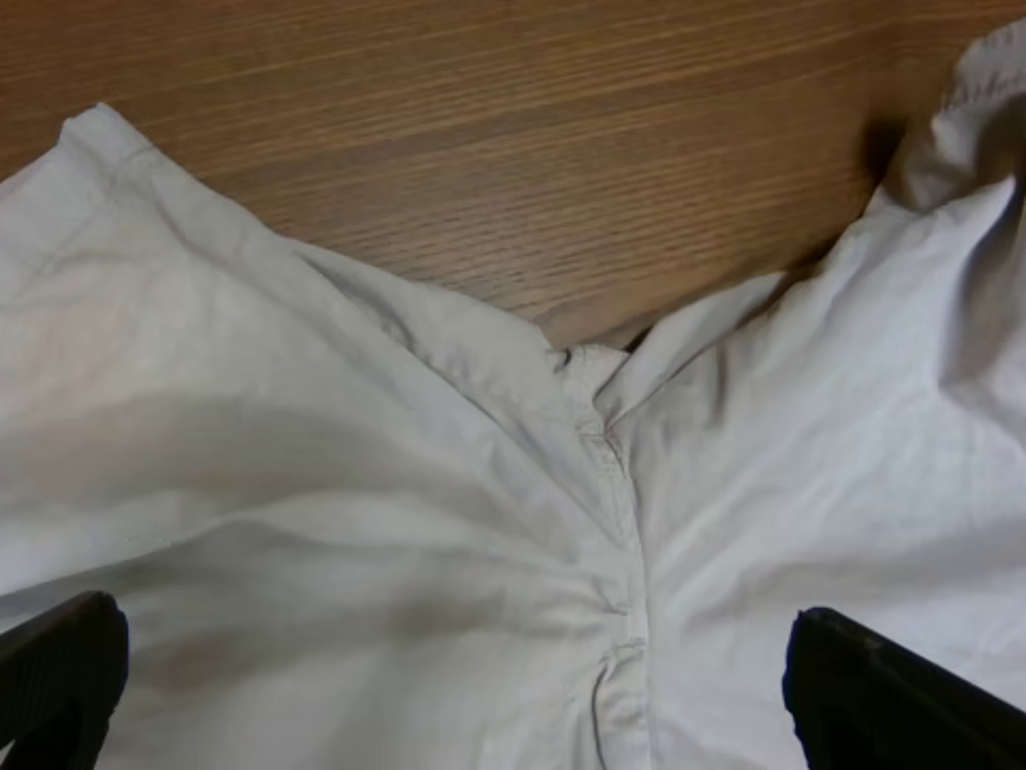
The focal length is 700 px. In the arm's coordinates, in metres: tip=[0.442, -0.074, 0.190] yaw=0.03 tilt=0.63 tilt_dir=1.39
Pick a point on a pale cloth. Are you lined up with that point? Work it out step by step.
Pale cloth: at (462, 546)
Going straight down, the gripper lands at: (388, 544)
Error right in the image: about 0.030 m
Error up in the image: about -0.001 m
Image right, in the arm's axes = (cos(yaw), sin(yaw)) = (cos(0.03), sin(0.03)) = (1.000, 0.030)
Image up, in the arm's axes = (-sin(yaw), cos(yaw)) = (-0.030, 1.000)
Move = error right * image right + error up * image up = 0.030 * (1.000, 0.030) + (-0.001) * (-0.030, 1.000) = (0.030, 0.000) m
Target = tip + move = (0.442, -0.074) + (0.030, 0.000) = (0.472, -0.074) m
Length of the move = sqrt(0.030^2 + 0.000^2) = 0.030 m
Lined up (within 0.02 m)? 0.030 >= 0.02, so no
